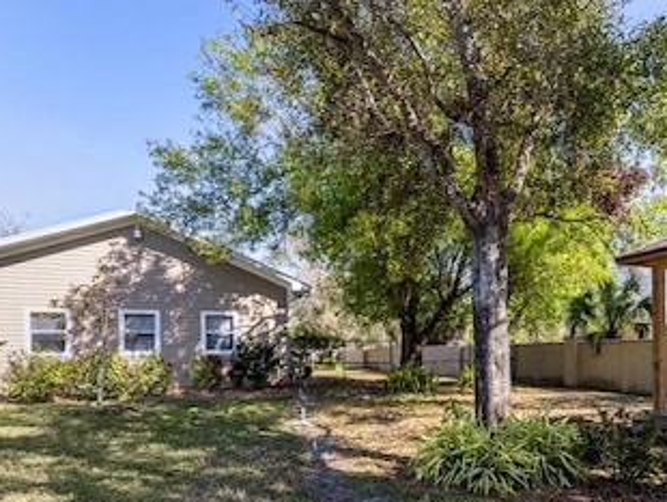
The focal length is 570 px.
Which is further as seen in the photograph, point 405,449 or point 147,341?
point 147,341

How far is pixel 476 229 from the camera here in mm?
7358

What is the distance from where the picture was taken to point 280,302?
17070mm

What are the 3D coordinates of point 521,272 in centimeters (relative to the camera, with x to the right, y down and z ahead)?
(476, 56, 1373)

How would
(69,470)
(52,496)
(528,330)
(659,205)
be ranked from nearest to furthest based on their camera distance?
(52,496), (69,470), (659,205), (528,330)

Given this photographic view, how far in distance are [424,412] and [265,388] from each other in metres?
6.24

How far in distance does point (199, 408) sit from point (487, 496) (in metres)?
8.27

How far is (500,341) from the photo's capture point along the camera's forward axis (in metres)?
7.01

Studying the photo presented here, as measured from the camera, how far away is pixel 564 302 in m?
16.2

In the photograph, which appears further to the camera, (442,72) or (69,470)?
(442,72)

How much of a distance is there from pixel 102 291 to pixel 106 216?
1831 mm

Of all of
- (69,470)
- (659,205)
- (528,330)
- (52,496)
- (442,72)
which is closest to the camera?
(52,496)

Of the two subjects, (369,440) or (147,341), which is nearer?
(369,440)

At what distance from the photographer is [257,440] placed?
8547mm

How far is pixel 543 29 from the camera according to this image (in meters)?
7.18

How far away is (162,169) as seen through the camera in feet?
56.3

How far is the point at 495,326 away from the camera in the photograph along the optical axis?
7009mm

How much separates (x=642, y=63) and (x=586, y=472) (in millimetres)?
5118

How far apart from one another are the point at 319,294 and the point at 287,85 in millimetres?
23231

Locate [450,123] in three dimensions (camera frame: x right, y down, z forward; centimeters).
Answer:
(186, -188, 894)

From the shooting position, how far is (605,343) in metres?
15.7

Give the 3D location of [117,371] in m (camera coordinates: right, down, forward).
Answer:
(-4.92, 2.96, 14.21)

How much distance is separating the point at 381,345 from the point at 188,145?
2012 cm
